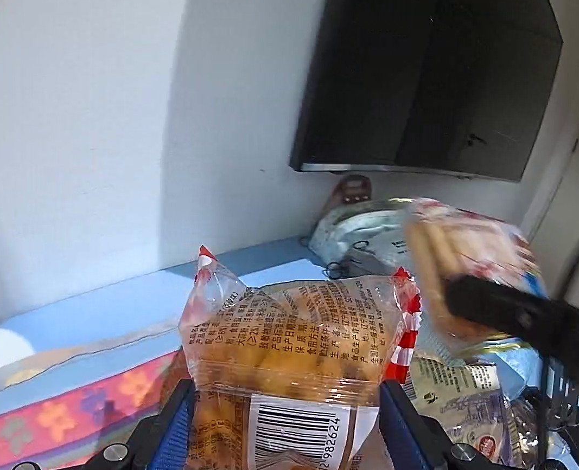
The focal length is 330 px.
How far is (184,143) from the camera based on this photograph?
32.6 cm

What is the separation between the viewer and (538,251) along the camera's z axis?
1647 millimetres

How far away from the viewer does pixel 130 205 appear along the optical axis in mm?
321

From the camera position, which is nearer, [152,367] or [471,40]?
[152,367]

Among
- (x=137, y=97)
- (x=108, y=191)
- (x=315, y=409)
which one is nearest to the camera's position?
(x=315, y=409)

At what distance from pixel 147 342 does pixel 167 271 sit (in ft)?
0.436

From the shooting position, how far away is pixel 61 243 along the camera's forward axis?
283 millimetres

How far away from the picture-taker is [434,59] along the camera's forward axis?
339mm

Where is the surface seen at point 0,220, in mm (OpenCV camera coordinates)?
(-265, -29, 226)

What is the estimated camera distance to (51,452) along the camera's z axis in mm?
158

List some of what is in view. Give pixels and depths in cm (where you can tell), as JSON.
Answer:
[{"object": "patterned cloth", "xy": [9, 431], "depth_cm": 15.0}, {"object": "clear bun packet", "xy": [297, 344]}, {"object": "biscuit packet", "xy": [460, 263]}]

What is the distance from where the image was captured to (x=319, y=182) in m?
0.481

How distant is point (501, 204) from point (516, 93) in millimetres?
725

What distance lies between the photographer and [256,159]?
394mm

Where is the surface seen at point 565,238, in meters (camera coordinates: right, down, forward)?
(1.621, -0.073, 1.487)

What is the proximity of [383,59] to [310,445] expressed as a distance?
333 mm

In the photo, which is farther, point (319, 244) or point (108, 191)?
point (319, 244)

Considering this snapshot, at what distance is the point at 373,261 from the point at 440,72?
0.261m
